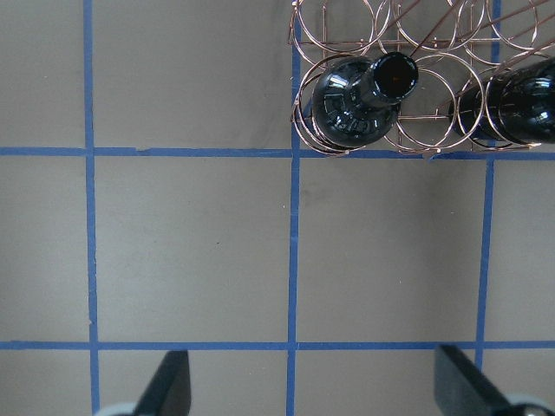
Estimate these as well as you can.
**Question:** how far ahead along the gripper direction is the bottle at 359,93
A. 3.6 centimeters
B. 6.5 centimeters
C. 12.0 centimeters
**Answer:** C

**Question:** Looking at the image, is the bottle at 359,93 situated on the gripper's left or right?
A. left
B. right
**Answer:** B

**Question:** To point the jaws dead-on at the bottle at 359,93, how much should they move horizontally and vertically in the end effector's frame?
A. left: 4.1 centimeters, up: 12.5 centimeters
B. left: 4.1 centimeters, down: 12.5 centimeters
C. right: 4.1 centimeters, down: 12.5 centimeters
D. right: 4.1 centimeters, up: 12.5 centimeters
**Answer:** D

